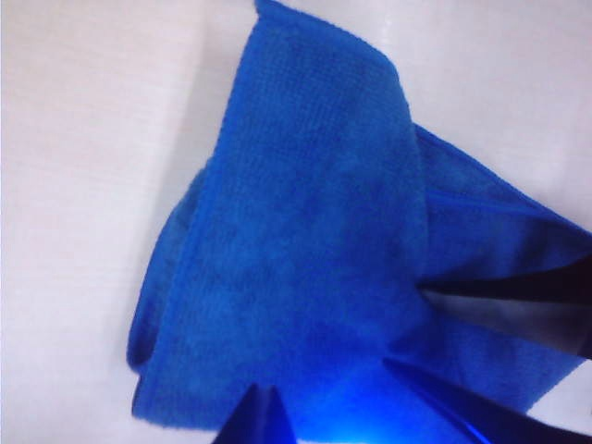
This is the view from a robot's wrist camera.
Operator: Measured only along the gripper's pointing direction, how far away from the fingertips is the bright blue rag? Use cm.
Robot: 8.3 cm in the pointing direction.
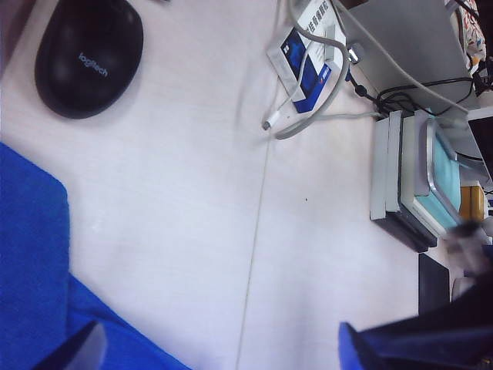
Operator: Measured only along the gripper's pointing direction, how far away from the fingertips is the black mouse? Use cm.
Robot: 17.4 cm in the pointing direction.
